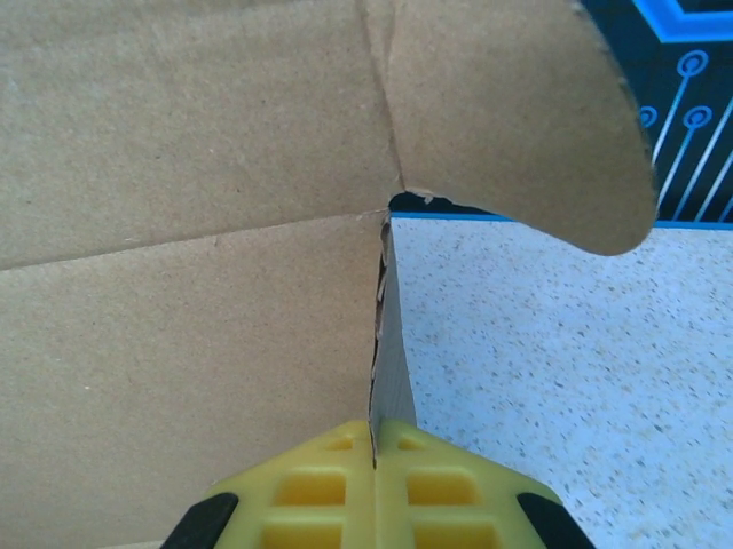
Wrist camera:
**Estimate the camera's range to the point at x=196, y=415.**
13.6 cm

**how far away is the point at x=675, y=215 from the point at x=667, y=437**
22.0 cm

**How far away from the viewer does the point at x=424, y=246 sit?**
38.5 cm

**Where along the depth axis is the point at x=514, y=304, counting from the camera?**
33.4 cm

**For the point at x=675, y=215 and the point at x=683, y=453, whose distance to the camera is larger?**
The point at x=675, y=215

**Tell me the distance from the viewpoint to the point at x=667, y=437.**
25.7 cm

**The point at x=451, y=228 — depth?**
39.9 cm

